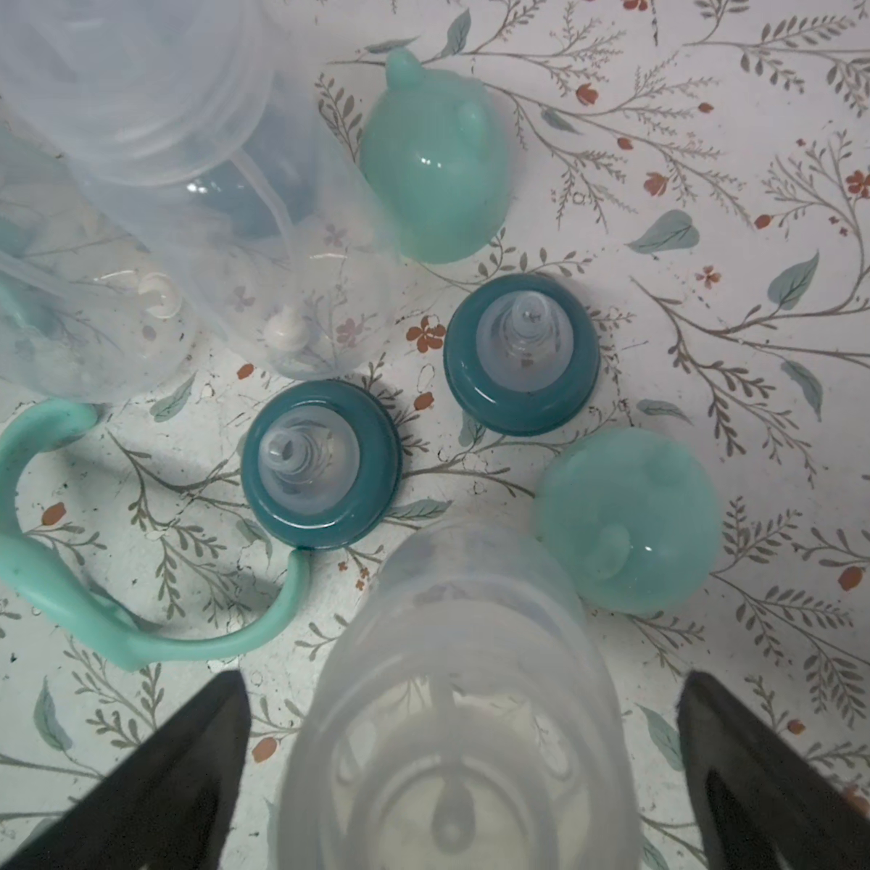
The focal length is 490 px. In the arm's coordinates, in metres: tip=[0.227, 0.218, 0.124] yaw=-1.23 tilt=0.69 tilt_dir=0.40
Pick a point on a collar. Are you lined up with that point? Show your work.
Collar: pixel (320, 462)
Where the gripper would land if it went straight down: (481, 619)
Offset right in the image ≈ -0.062 m
Offset up in the image ≈ 0.057 m
Image right, in the arm's axes = (cos(yaw), sin(yaw)) = (cos(-1.23), sin(-1.23)) = (0.334, -0.942)
Image up, in the arm's axes = (-sin(yaw), cos(yaw)) = (0.942, 0.334)
Move = offset right · image right + offset up · image up = -0.062 · (0.334, -0.942) + 0.057 · (0.942, 0.334) = (0.033, 0.077) m
New position = tip + move = (0.227, 0.218) + (0.033, 0.077) = (0.260, 0.295) m
Distance to move = √(0.033² + 0.077²) = 0.084 m
Lined up (within 0.02 m)? 0.084 ≥ 0.02, so no
